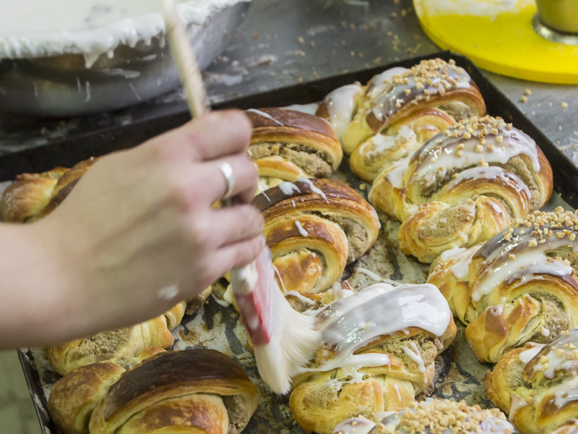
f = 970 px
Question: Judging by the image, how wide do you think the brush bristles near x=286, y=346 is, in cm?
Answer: 3.8

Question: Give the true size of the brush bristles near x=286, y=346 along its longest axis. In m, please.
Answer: 0.053

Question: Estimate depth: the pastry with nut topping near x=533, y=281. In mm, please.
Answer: 651

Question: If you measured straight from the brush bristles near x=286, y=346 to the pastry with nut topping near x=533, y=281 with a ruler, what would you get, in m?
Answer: 0.173

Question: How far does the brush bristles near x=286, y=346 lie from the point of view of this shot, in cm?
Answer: 61.3

